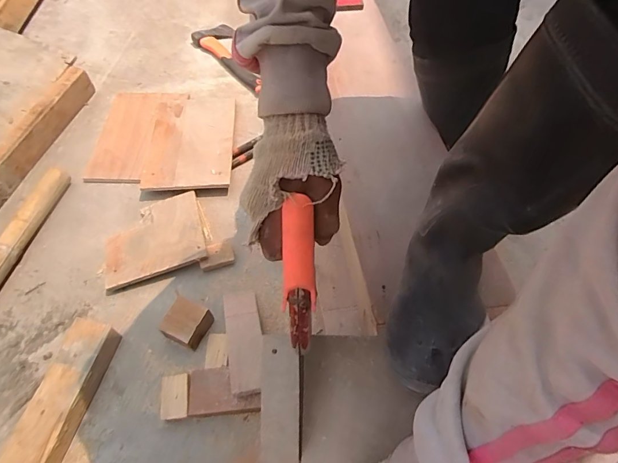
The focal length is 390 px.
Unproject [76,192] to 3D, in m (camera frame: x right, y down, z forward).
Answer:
(-0.544, -0.092, 0.893)

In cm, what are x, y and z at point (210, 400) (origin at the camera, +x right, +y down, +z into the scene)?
(-15.7, 26.8, 61.8)

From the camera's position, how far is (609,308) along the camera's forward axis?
176mm

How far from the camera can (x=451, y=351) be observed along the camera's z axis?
0.401 m

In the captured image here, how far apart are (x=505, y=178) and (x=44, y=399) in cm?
72.6

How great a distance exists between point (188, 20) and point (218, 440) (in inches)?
48.66

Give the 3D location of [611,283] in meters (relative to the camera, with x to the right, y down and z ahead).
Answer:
(0.129, 0.022, 0.176)

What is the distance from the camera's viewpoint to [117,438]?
0.627 meters

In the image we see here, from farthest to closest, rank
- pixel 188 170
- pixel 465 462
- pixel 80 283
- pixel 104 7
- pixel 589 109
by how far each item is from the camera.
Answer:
1. pixel 104 7
2. pixel 188 170
3. pixel 80 283
4. pixel 589 109
5. pixel 465 462

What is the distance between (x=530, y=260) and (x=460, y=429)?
2.088 feet

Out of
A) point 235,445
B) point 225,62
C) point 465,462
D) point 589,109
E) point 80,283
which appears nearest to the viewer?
point 465,462

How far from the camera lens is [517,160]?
342mm

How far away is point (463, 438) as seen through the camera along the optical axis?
0.257 meters

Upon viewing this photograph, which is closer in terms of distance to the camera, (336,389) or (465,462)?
(465,462)

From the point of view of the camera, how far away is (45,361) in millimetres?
692

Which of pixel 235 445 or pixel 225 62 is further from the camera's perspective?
pixel 225 62

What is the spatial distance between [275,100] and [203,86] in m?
0.867

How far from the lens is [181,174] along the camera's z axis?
876mm

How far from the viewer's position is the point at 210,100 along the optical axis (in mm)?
1060

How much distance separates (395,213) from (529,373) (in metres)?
0.414

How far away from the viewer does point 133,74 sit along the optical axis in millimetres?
1146

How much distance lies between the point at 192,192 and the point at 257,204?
23.79 inches

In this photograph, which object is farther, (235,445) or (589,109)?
(235,445)
